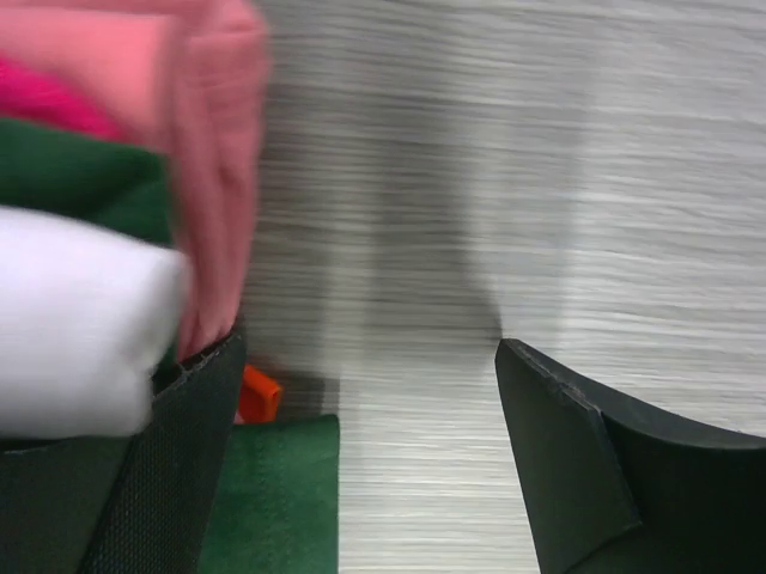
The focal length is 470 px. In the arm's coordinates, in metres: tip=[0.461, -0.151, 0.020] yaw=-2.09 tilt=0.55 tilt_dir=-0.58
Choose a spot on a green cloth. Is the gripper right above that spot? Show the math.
Green cloth: at (272, 525)
Going straight down, the gripper lands at: (373, 343)
Offset right in the picture ~ -0.031 m
Offset up in the picture ~ -0.050 m
Picture right, in the arm's axes = (cos(yaw), sin(yaw)) = (cos(-2.09), sin(-2.09)) = (-0.496, -0.868)
Picture up, in the arm's axes = (-sin(yaw), cos(yaw)) = (0.868, -0.496)
Move = offset right * picture right + offset up * picture up = -0.031 * (-0.496, -0.868) + (-0.050) * (0.868, -0.496) = (-0.028, 0.052) m
Target = tip + move = (0.461, -0.151) + (-0.028, 0.052) = (0.433, -0.099) m
Length of the move = sqrt((-0.028)**2 + 0.052**2) = 0.059 m
Lined up (within 0.02 m)? 0.059 >= 0.02, so no
